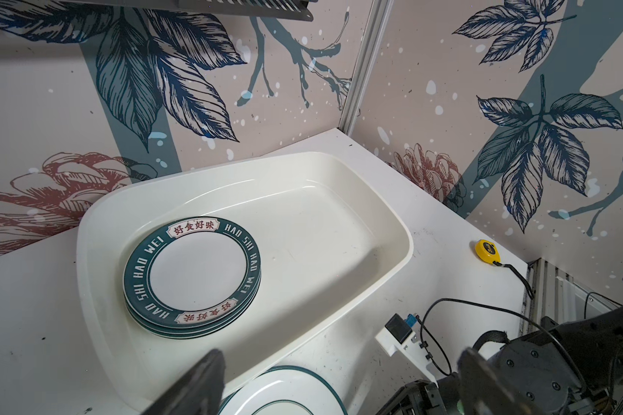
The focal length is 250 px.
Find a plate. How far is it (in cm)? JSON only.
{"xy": [192, 269], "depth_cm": 39.2}
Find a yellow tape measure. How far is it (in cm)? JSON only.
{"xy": [486, 248], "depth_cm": 63.4}
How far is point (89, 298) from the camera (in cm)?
27.0
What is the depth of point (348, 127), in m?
0.91
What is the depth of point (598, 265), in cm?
64.4
